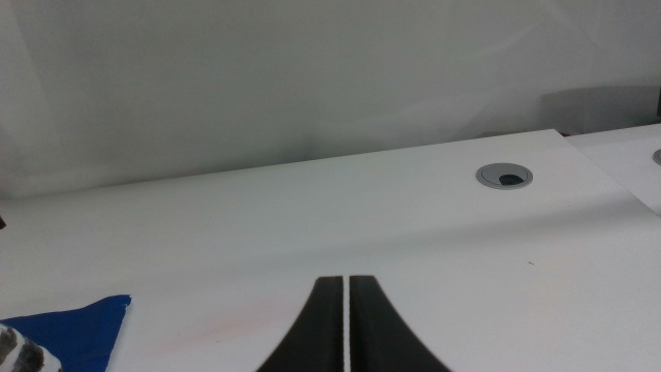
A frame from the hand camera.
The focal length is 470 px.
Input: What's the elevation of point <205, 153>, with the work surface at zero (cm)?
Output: 2.4
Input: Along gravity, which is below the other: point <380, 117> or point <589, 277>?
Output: point <589, 277>
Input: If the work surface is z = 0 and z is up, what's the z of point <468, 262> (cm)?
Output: 0.0
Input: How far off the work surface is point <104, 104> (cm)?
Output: 10.4
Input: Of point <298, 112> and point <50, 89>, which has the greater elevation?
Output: point <50, 89>
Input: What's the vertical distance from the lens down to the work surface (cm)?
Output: 25.1
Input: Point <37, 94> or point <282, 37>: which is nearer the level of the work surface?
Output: point <37, 94>
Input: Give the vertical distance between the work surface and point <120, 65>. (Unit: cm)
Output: 14.4
